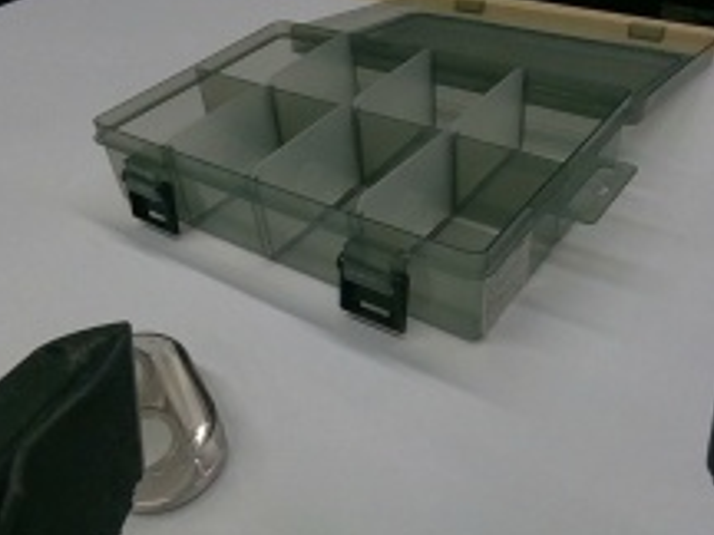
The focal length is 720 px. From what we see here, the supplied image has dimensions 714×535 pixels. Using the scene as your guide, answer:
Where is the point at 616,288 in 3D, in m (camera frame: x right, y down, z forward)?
(0.097, 0.008, 0.267)

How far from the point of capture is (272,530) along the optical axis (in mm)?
200

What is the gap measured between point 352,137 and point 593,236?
0.11 meters

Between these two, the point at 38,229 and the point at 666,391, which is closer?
the point at 666,391

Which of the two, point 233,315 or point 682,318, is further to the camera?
point 233,315

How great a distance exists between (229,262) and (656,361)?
169mm

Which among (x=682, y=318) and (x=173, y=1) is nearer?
(x=682, y=318)

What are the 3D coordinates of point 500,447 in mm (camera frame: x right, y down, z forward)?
(44, 55, 216)

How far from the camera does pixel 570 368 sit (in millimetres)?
239

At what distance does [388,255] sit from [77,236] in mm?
160

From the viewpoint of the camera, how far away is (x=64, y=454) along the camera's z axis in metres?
0.07

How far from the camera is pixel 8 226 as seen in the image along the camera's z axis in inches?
13.29

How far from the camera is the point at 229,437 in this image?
0.748 feet

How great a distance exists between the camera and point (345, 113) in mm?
308

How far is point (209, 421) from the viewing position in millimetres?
213

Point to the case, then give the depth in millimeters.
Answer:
(299, 166), 292 millimeters

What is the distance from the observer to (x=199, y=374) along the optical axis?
25.1 centimetres

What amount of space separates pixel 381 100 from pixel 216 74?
0.279 feet
